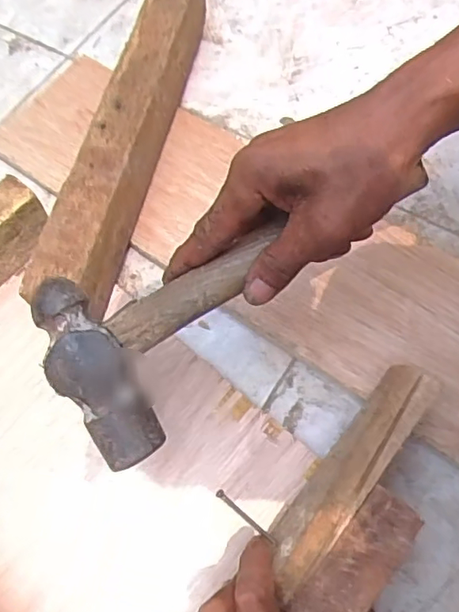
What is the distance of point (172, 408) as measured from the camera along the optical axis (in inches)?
16.61

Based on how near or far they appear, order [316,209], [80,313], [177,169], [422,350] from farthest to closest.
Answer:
[177,169], [422,350], [80,313], [316,209]

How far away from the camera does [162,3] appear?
0.49 metres

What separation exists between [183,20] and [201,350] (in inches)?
11.67

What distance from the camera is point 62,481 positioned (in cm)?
40.4

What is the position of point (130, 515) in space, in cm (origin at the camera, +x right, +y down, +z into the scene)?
(-7.0, 14.8, 39.7)

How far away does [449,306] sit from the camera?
1.447 ft

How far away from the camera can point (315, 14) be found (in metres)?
0.59

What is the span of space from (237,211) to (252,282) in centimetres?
4.3

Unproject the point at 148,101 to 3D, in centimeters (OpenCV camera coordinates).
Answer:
(-6.9, -17.3, 46.0)

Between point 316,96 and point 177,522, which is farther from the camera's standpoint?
point 316,96

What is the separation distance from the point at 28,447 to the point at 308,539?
0.21 meters

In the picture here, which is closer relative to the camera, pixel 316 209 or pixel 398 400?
pixel 316 209

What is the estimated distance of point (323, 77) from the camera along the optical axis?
55.1cm

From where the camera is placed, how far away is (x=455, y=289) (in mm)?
446

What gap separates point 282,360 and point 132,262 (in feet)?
0.51

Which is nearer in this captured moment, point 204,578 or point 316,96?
point 204,578

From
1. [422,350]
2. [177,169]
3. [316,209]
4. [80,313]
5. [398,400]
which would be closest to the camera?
[316,209]

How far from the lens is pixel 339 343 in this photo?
433 millimetres

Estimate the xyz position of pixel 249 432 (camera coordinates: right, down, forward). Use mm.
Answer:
(15, 94, 413)

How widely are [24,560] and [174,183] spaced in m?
0.32

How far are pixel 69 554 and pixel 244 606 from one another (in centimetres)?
15.1

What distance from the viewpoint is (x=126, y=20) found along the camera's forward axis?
23.13 inches
